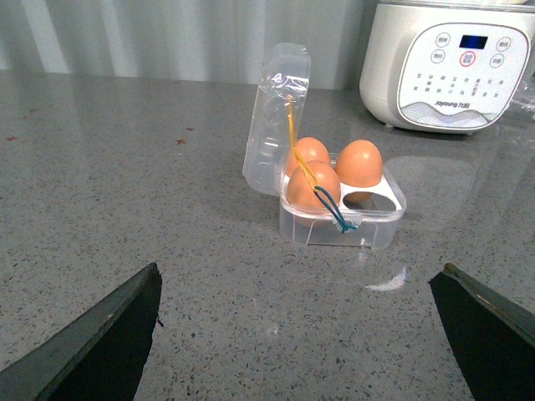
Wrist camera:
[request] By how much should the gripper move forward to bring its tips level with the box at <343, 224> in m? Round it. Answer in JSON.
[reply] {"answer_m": 0.13}
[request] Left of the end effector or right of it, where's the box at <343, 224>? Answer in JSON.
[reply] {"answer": "right"}
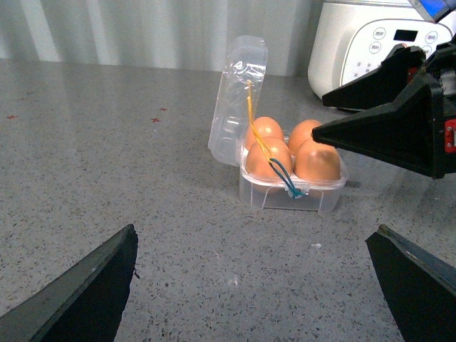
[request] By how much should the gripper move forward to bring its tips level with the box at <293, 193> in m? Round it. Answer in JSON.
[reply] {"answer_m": 0.13}
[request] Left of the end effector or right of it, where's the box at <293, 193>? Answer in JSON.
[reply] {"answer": "right"}
